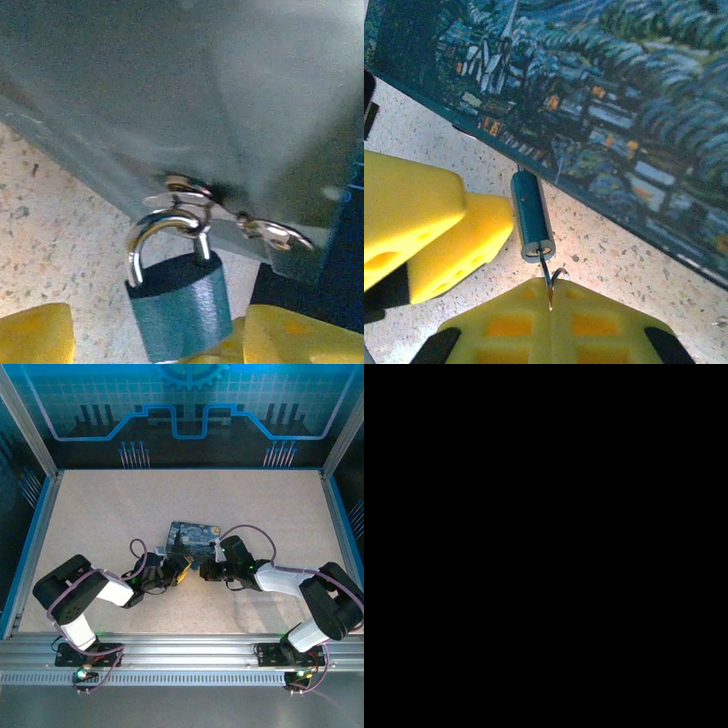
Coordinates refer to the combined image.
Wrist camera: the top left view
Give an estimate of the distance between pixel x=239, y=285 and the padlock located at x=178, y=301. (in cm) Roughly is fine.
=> 41 cm
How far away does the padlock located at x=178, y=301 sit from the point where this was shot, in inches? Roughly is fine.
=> 4 in
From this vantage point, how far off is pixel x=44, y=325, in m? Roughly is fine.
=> 0.08 m
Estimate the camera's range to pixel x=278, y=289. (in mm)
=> 686 mm
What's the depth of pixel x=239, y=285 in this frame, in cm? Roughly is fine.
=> 50 cm
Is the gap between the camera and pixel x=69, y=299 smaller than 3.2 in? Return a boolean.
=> false
